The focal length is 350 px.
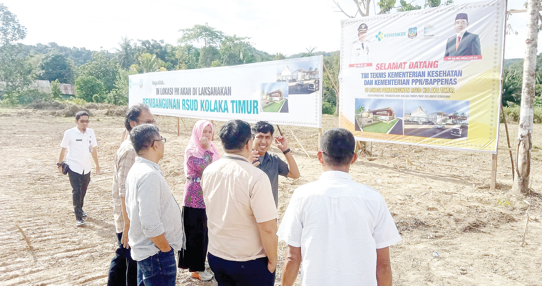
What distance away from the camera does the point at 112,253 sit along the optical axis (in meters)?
4.25

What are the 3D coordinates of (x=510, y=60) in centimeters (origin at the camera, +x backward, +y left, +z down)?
(-5575, -3786, -1297)

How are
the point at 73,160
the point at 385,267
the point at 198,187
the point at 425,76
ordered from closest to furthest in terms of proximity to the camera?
1. the point at 385,267
2. the point at 198,187
3. the point at 73,160
4. the point at 425,76

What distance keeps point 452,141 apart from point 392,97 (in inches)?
59.2

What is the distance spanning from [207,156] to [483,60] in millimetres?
5737

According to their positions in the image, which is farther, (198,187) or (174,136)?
(174,136)

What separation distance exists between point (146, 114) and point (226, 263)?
5.64 ft

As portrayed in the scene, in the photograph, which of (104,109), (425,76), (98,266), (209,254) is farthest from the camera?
(104,109)

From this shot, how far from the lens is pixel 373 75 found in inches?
311

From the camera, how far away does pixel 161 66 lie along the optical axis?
1633 inches

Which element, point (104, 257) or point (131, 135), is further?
point (104, 257)

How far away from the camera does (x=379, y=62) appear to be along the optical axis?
307 inches

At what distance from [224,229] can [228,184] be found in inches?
11.7

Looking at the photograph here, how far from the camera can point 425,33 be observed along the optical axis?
23.3 feet

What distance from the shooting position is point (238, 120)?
232 centimetres

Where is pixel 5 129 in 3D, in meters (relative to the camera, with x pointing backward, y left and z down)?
(-16.78, 12.59, -0.65)

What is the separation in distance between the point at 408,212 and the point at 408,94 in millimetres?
2895

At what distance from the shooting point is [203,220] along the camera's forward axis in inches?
126

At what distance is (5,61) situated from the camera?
3159 centimetres

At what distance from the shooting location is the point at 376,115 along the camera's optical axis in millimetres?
7957

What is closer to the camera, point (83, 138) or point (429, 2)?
point (83, 138)

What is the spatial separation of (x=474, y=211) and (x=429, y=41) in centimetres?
349

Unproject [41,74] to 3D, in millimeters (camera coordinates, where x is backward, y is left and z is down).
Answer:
(-44750, 29084, -8666)
